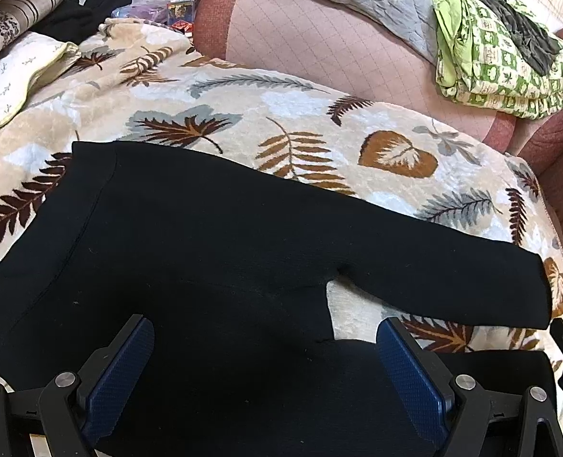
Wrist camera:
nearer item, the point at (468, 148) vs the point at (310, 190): point at (310, 190)
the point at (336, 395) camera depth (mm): 176
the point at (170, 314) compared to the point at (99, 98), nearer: point at (170, 314)
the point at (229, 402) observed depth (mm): 159
